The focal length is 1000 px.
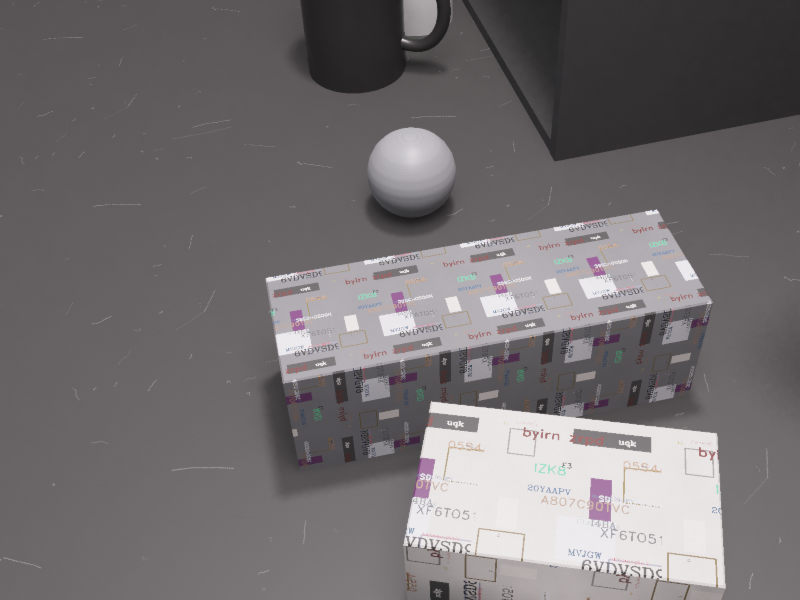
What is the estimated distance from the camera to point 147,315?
1.965 ft

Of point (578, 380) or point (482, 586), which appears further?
point (578, 380)

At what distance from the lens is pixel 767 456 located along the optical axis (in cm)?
51.1

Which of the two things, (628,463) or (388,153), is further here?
(388,153)

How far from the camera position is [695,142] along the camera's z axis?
0.69 meters

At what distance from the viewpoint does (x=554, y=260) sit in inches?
20.18

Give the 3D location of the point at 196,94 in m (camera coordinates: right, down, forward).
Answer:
(-0.154, -0.156, 0.759)

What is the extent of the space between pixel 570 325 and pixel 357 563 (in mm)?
153

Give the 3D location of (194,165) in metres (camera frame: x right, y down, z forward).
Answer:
(-0.144, -0.094, 0.698)

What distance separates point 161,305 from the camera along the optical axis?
60.4 cm

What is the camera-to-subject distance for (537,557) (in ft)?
1.33

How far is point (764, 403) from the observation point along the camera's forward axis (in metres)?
0.54

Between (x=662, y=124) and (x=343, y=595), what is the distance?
39.6cm

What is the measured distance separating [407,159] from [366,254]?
0.07 m

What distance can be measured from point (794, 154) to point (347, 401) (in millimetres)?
383

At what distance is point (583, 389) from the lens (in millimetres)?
516

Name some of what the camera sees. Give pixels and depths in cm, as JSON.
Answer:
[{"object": "ball", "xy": [411, 172], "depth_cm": 61.0}]

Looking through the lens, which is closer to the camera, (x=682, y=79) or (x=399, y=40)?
(x=682, y=79)
